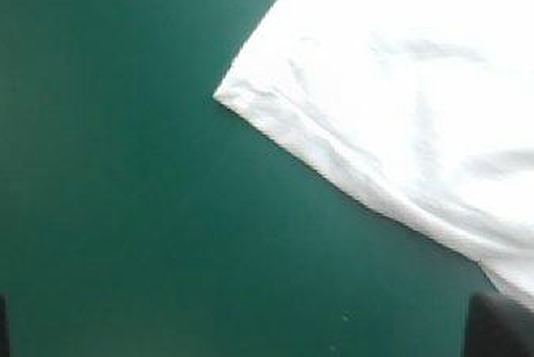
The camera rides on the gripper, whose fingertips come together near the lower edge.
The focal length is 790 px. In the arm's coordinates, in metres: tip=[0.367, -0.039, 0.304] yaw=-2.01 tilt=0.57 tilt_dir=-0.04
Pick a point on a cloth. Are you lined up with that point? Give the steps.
Cloth: at (493, 112)
Spot straight below the gripper: (365, 292)
Offset right in the image: about 0.056 m
Offset up in the image: about 0.073 m
Image right, in the arm's axes = (cos(yaw), sin(yaw)) = (cos(-2.01), sin(-2.01)) = (-0.425, -0.905)
Image up, in the arm's axes = (-sin(yaw), cos(yaw)) = (0.905, -0.425)
Move = offset right * image right + offset up * image up = 0.056 * (-0.425, -0.905) + 0.073 * (0.905, -0.425) = (0.042, -0.082) m
Target = tip + move = (0.367, -0.039) + (0.042, -0.082) = (0.409, -0.121) m
Length of the move = sqrt(0.042^2 + (-0.082)^2) = 0.092 m
Lined up (within 0.02 m)? 0.092 >= 0.02, so no
